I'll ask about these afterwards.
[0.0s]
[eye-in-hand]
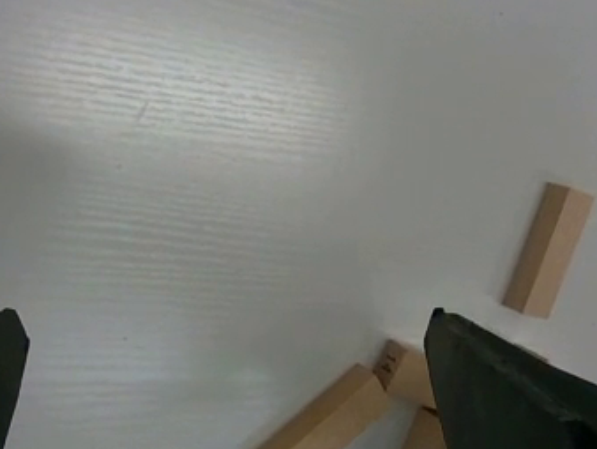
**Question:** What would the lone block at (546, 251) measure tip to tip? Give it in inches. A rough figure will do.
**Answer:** 3

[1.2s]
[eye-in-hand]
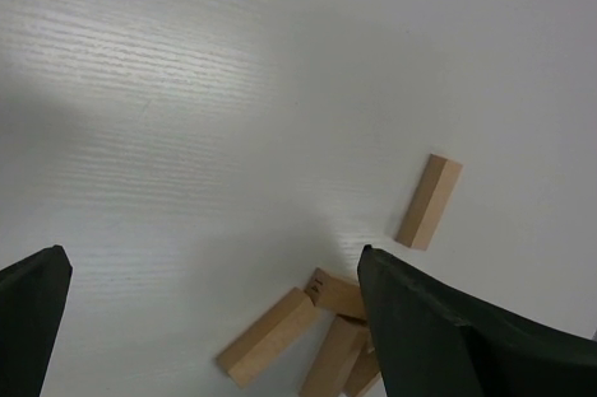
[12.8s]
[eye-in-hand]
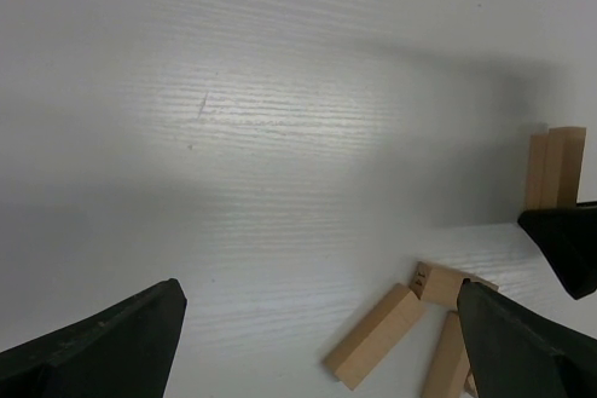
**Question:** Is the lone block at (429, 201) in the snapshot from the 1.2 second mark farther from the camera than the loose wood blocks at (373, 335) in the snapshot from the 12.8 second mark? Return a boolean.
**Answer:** true

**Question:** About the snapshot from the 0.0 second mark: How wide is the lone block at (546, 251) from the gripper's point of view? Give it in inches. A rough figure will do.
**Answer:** 1

